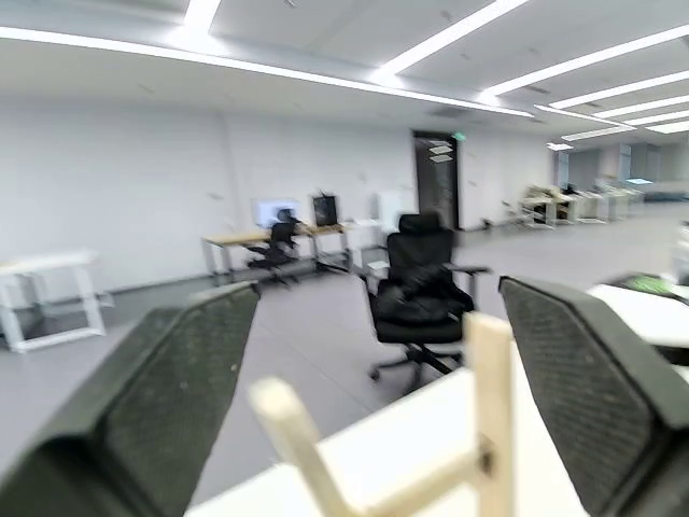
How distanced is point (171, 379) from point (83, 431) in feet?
0.052

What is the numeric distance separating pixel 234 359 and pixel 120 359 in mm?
30

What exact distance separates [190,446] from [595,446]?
7.7 centimetres

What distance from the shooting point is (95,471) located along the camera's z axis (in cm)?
4.8

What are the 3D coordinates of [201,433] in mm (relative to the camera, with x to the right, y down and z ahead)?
(-32, 33, 69)

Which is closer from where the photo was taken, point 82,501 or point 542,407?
point 82,501

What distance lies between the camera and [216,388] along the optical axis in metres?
0.075

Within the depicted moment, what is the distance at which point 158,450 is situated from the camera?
0.057 m

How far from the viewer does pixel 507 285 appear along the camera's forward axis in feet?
0.305

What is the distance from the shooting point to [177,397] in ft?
0.203

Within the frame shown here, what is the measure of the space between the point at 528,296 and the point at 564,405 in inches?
1.01

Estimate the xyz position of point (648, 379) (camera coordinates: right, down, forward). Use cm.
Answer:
(4.7, 1.7, 5.2)

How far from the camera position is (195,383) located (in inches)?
2.64

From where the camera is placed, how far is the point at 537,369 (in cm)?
7.8

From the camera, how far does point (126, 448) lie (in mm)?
51

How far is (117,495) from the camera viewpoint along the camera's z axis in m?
0.051

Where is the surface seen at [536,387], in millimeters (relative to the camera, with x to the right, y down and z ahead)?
(43, 27, 79)

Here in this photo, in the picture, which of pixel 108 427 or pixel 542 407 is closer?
pixel 108 427

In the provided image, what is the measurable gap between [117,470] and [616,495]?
0.267 ft

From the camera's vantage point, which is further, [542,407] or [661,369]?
[542,407]
